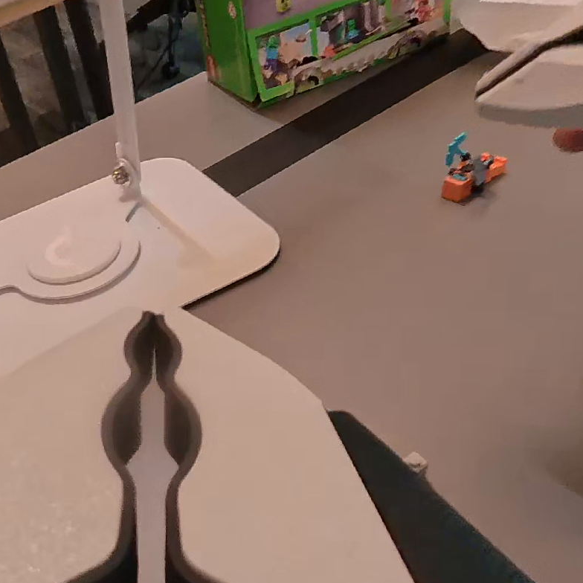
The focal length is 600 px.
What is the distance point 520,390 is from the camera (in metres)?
0.289

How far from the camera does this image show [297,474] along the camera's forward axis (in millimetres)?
84

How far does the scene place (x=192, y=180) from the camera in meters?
0.436

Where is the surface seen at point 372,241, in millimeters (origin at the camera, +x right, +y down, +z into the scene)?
(42, -27, 376)

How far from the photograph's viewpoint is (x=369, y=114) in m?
0.497

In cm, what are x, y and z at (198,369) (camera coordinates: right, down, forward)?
(-1.7, 1.4, 10.3)

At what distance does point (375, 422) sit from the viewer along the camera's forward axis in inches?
10.85

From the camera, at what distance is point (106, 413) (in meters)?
0.089

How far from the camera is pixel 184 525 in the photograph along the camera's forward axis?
72mm

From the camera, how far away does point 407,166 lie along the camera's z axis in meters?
0.435

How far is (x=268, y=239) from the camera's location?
377 millimetres

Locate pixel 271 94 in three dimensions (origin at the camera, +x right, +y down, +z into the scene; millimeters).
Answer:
(-23, -154, 506)
